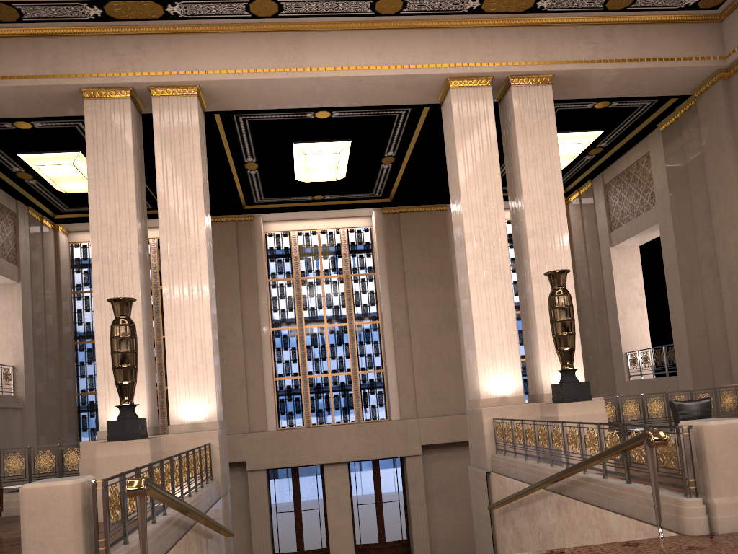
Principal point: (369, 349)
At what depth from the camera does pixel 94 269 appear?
957 centimetres

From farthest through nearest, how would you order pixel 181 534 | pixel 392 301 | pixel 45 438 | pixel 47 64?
pixel 392 301
pixel 45 438
pixel 47 64
pixel 181 534

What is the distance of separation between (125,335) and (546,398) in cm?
630

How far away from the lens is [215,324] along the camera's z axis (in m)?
10.1

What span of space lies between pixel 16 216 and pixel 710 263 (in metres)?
14.4

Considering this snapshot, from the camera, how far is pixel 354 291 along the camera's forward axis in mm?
17405

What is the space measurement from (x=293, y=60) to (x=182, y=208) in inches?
115

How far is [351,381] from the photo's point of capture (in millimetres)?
17160

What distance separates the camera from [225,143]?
12.5 metres

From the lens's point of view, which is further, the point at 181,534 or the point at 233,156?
the point at 233,156

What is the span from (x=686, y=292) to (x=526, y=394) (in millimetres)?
5897

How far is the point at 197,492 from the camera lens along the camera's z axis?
7.80 meters

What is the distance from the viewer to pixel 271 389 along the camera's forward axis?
53.7ft

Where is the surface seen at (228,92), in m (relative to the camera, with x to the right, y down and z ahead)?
(-2.27, -4.16, 10.28)

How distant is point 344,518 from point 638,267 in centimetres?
958

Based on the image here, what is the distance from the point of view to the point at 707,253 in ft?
38.7

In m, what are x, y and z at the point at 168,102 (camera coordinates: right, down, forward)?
(-3.14, -3.87, 9.93)

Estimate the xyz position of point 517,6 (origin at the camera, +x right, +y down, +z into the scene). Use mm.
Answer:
(2361, -5450, 10074)

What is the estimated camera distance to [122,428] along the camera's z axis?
7.99 meters

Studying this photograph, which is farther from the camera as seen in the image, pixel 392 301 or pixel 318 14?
pixel 392 301

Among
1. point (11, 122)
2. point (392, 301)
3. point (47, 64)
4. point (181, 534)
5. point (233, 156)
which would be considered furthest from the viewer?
point (392, 301)

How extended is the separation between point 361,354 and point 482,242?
7.57 m

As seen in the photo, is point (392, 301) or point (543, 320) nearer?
point (543, 320)
